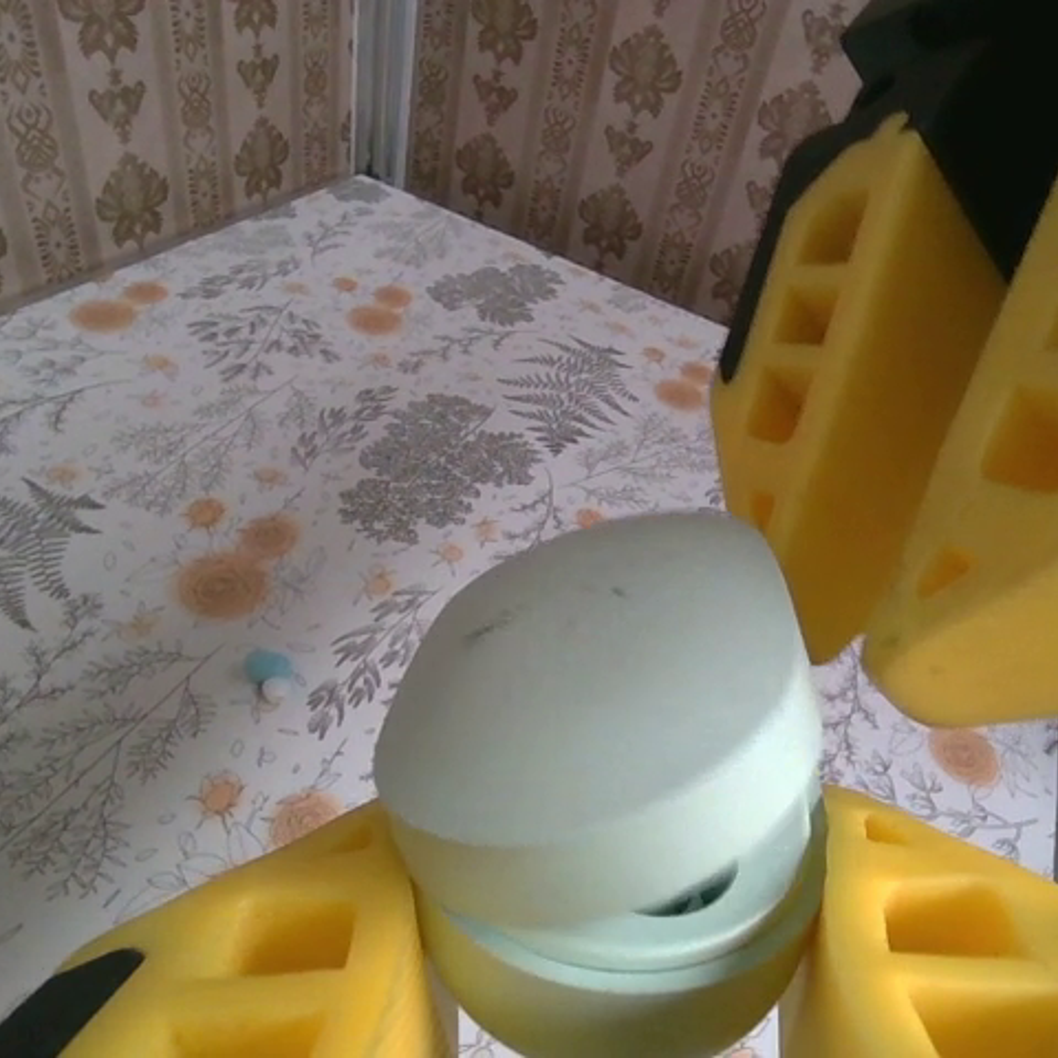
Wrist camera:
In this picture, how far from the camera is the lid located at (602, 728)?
The lid located at (602, 728) sits about 7.1 centimetres away.
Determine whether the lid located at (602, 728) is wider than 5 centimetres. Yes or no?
No.
